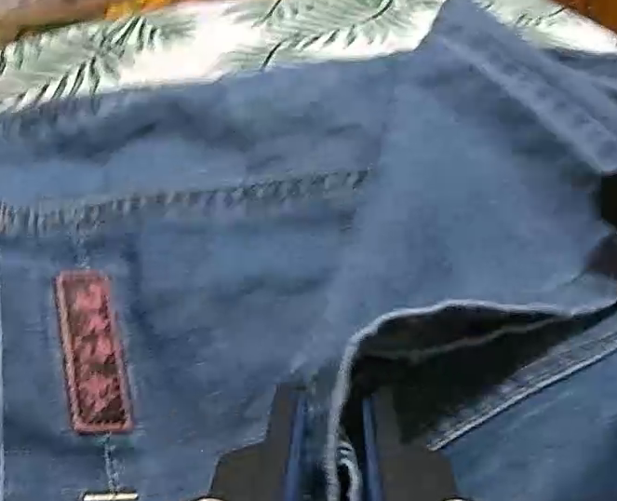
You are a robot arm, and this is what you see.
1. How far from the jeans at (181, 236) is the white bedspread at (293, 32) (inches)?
The actual distance between the white bedspread at (293, 32) and the jeans at (181, 236) is close to 9.2 in.
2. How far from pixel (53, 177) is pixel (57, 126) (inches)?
The actual distance between pixel (57, 126) and pixel (53, 177) is close to 1.0 in.
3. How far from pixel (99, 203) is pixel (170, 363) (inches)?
The actual distance between pixel (170, 363) and pixel (99, 203) is close to 2.5 in.
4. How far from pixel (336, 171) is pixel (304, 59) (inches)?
The actual distance between pixel (304, 59) and pixel (336, 171) is close to 6.2 in.
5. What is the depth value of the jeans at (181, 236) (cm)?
From the lens, the jeans at (181, 236) is about 17.0 cm away.
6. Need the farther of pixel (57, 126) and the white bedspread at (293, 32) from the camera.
Comparing pixel (57, 126) with the white bedspread at (293, 32), the object at greater depth is the white bedspread at (293, 32).
